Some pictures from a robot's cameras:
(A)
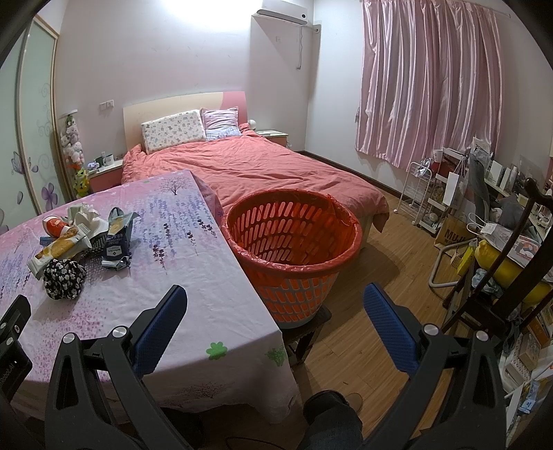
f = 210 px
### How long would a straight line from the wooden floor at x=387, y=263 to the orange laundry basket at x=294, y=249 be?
Straight line: 3.3 feet.

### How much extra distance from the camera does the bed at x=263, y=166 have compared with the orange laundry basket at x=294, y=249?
Around 2.7 feet, I think.

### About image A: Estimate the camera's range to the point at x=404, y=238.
I'd say 5.0 feet.

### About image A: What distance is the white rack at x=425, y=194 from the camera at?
Roughly 5.0 feet from the viewpoint.

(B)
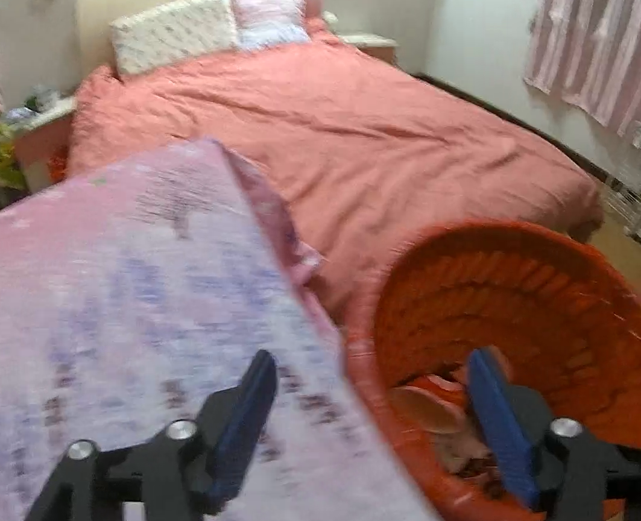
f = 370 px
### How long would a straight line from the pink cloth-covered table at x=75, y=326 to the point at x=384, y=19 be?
About 9.1 feet, straight-line.

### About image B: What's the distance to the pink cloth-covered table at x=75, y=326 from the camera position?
It's roughly 0.7 feet from the lens.

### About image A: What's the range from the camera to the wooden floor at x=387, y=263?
Close to 4.2 feet.

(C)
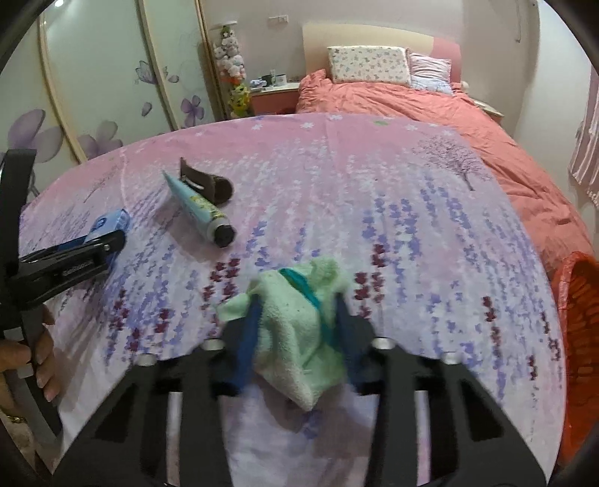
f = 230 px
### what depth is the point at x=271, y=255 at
The camera is 0.5 feet from the point at x=271, y=255.

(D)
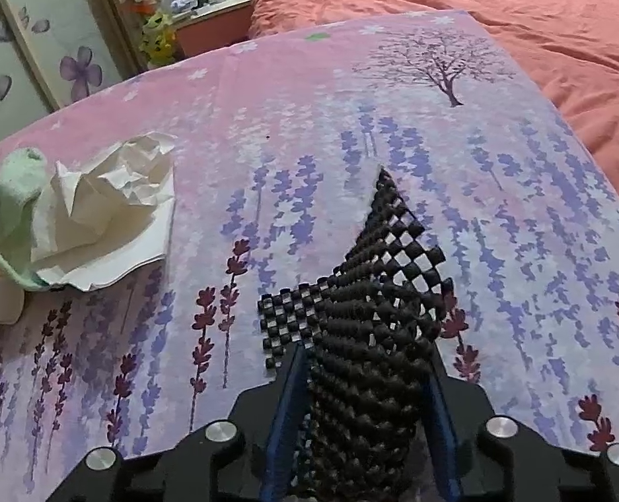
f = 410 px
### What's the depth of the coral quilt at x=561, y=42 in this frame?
Its depth is about 2.5 feet.

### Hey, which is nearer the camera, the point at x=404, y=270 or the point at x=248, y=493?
The point at x=248, y=493 is nearer the lens.

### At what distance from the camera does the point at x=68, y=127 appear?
I'd estimate 1.2 feet.

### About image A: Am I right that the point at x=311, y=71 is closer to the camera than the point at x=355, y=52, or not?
no

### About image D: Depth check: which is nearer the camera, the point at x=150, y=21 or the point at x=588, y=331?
The point at x=588, y=331.

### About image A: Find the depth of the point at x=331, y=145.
Maybe 9.1 feet.

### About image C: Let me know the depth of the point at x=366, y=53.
I'd say 4.3 feet.

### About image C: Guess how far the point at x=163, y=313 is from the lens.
Approximately 0.4 feet.

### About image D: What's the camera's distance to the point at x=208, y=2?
That's 5.6 feet.

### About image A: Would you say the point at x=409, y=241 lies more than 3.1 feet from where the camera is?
yes

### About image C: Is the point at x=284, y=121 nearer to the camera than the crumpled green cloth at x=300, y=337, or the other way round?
That's the crumpled green cloth at x=300, y=337.

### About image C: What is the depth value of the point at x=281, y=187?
Somewhere near 0.7 feet.

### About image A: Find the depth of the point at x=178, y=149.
Looks like 5.8 feet.

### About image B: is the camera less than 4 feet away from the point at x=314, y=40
no

